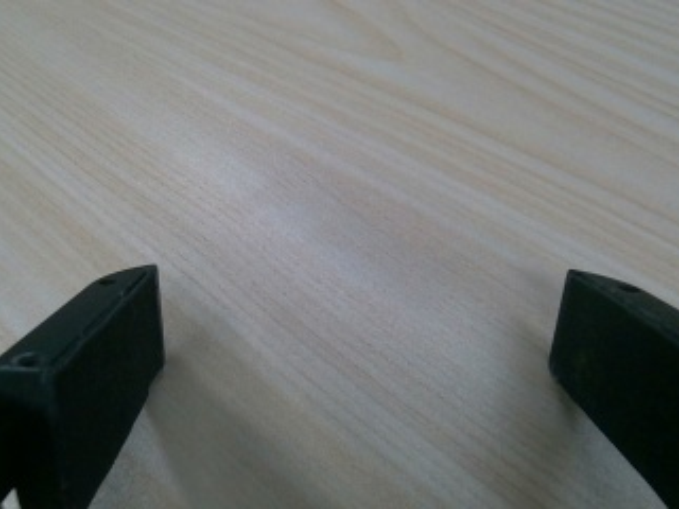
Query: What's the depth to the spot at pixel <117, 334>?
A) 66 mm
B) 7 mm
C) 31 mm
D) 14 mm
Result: A) 66 mm
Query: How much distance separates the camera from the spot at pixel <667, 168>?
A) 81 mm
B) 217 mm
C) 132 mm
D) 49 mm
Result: C) 132 mm
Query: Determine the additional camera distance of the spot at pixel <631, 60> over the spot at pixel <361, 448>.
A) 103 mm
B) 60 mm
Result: B) 60 mm
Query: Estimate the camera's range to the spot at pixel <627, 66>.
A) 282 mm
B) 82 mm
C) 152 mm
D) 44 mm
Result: C) 152 mm
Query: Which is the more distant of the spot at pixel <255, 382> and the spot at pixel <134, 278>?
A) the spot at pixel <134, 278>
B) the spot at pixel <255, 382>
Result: B) the spot at pixel <255, 382>
